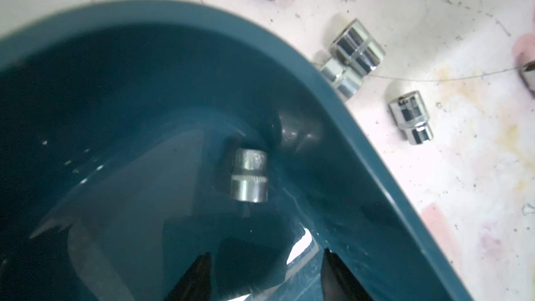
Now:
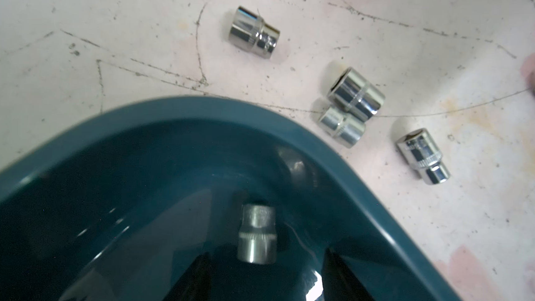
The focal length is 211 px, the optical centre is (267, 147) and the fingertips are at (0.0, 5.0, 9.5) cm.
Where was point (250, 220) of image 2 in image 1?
[243, 163]
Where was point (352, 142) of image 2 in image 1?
[348, 96]
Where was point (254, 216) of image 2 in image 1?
[247, 160]
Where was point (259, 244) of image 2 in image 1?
[251, 185]
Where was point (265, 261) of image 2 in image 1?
[257, 200]
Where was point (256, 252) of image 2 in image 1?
[248, 192]
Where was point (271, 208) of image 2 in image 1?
[264, 153]
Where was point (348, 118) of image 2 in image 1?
[348, 71]
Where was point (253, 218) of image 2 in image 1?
[246, 161]
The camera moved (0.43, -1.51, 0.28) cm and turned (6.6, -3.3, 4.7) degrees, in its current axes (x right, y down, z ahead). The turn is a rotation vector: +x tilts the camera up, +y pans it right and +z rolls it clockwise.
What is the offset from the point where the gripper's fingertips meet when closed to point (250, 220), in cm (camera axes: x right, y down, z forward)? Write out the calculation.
Match in image 1: (243, 163)
Lens distortion: small, but non-square pixels can throw off triangulation
Depth: about 9.8 cm
Right of the camera: about -0.8 cm
Down from the camera: about 3.2 cm
From the fingertips = (right, down, depth) - fingertips = (-0.8, 3.2, 9.8) - (0.0, 5.0, 9.5) = (-0.8, -1.8, 0.3) cm
Is that point where the fingertips would close? maybe
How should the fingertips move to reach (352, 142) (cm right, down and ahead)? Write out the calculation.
Match in image 1: (348, 96)
Lens distortion: small, but non-square pixels can throw off triangulation
Depth: about 11.6 cm
Right of the camera = (x - centre x) * depth / focal length = (352 - 267) * 11.6 / 211 = 4.7 cm
Down from the camera = (y - centre y) * depth / focal length = (142 - 147) * 11.6 / 211 = -0.3 cm
From the fingertips = (right, down, depth) - fingertips = (4.7, -0.3, 11.6) - (0.0, 5.0, 9.5) = (4.7, -5.3, 2.1) cm
Is that point where the fingertips would close? no
